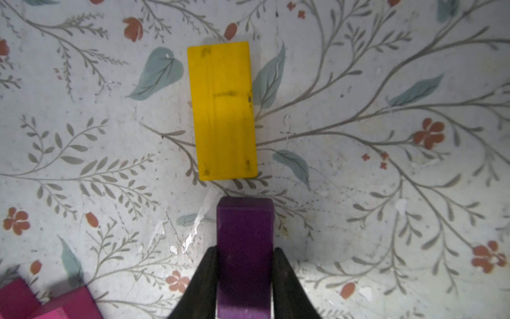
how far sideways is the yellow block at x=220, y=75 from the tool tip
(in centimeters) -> Roughly 1.3 cm to the left for the yellow block at x=220, y=75.
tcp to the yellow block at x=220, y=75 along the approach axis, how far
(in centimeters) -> 2.8 cm forward.
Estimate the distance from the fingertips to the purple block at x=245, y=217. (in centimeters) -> It's 2.4 cm.
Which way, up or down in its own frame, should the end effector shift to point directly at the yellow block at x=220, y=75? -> In the gripper's own frame, pointing straight at the yellow block at x=220, y=75 requires the gripper to move up.
